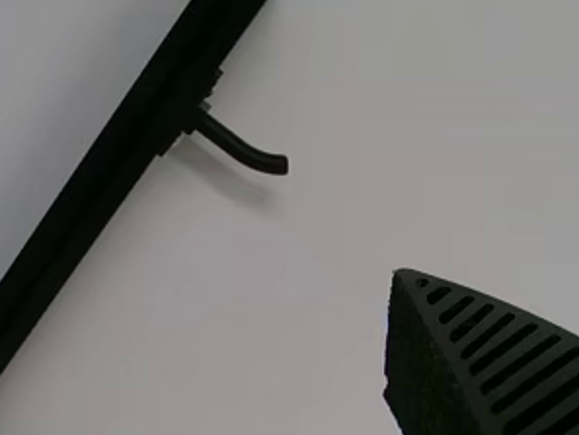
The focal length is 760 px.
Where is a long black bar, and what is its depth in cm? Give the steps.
Location: (180, 75)
Opposite edges: (81, 164), (128, 196)
Apparent size = sqrt((128 - 81)**2 + (196 - 164)**2) = 57 px
Real size ~ 4.0 cm
Distance from the camera = focal length * real size / apparent size = 760 * 4.0 / 57 = 53.3 cm
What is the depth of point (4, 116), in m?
0.567
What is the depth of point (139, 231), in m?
0.590
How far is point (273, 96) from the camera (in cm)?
54.9
